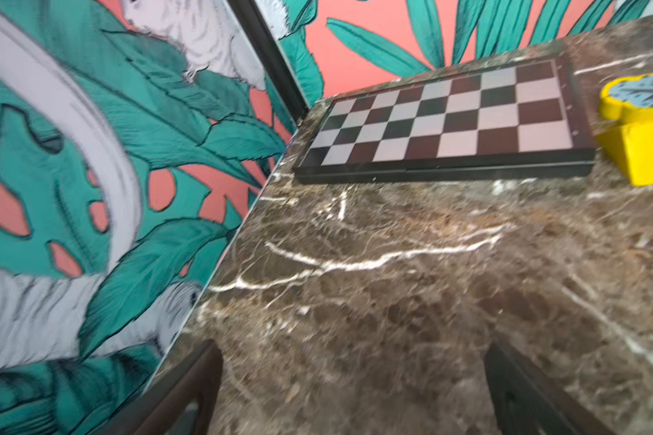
How far are the pincers' tips from the yellow block?
0.294 metres, roughly.
Forward gap along the gripper's axis between gripper tips and the chequered board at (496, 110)?
0.205 metres in the pointing direction.
If the end effector should aim straight at the chequered board, what in-plane move is needed?
Move 0.135 metres right and 0.040 metres up.
